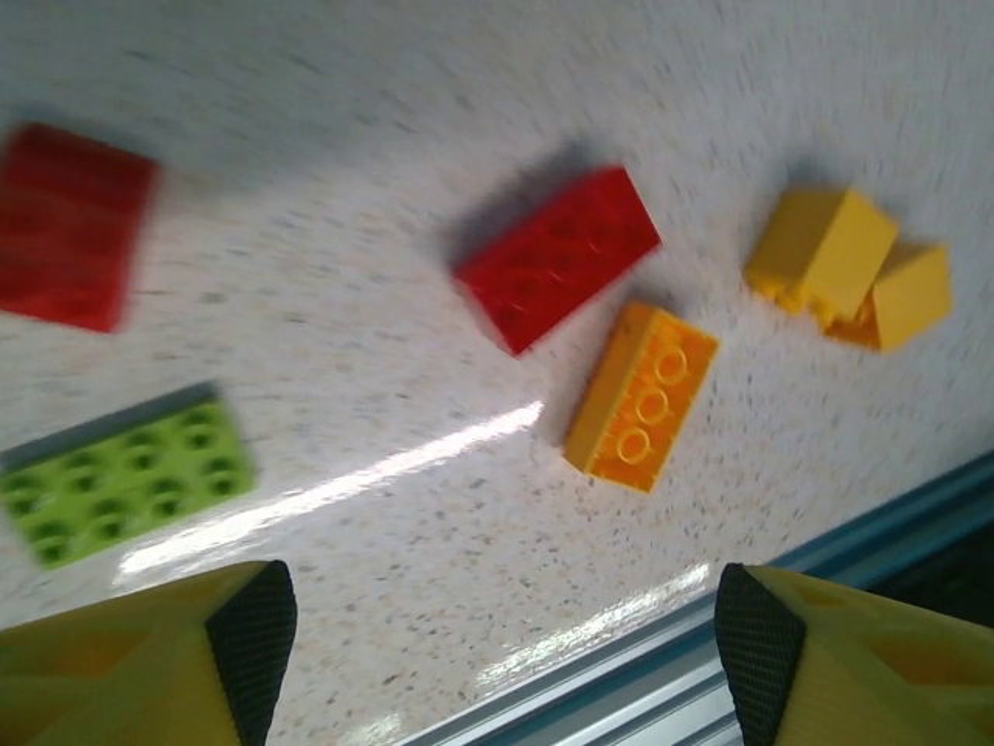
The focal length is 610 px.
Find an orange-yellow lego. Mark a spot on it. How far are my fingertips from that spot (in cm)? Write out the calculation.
Where the fingertips would meet: at (505, 594), depth ≈ 9.3 cm
Orange-yellow lego: at (649, 373), depth ≈ 21.5 cm
Forward = object depth - fingertip depth = 21.5 - 9.3 = 12.2 cm
Right of the fingertips ≈ 5.3 cm
Down from the fingertips ≈ -3.4 cm
Straight-line distance = √(forward² + right² + down²) = √(12.2² + 5.3² + (-3.4)²) = 13.7 cm
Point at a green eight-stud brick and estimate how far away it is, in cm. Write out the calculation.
Location: (81, 501)
Opposite edges: (108, 438), (145, 531)
Size in the image = √((145 - 108)² + (531 - 438)²) = 100 px
Actual size ≈ 3.0 cm
Depth = focal length · actual size / size in the image = 610 · 3.0 / 100 = 18.3 cm
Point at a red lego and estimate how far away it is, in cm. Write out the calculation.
Location: (578, 244)
Opposite edges: (485, 313), (639, 201)
Size in the image = √((639 - 485)² + (313 - 201)²) = 190 px
Actual size ≈ 6.3 cm
Depth = focal length · actual size / size in the image = 610 · 6.3 / 190 = 20.2 cm
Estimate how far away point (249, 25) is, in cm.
16.6
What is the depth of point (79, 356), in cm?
17.2
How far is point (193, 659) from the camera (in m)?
0.06
